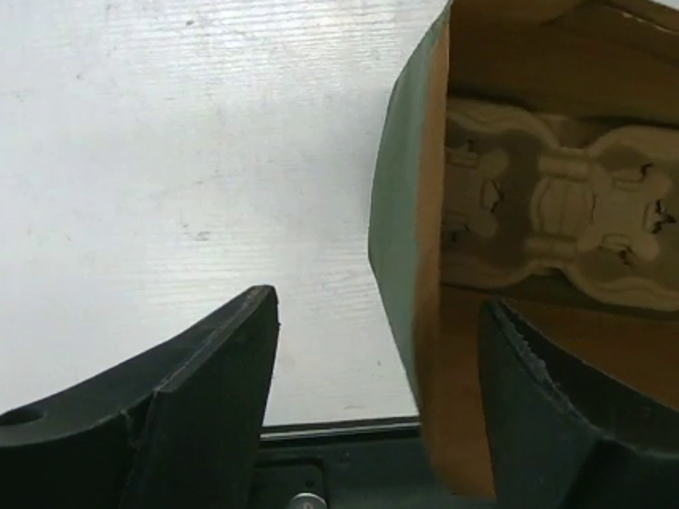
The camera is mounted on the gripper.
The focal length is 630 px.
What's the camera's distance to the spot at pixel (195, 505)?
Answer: 0.099m
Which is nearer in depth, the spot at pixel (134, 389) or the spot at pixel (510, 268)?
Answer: The spot at pixel (134, 389)
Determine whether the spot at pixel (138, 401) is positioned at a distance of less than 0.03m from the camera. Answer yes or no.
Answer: No
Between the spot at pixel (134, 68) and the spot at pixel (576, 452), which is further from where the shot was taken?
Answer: The spot at pixel (134, 68)
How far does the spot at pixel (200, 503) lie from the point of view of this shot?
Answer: 0.101m
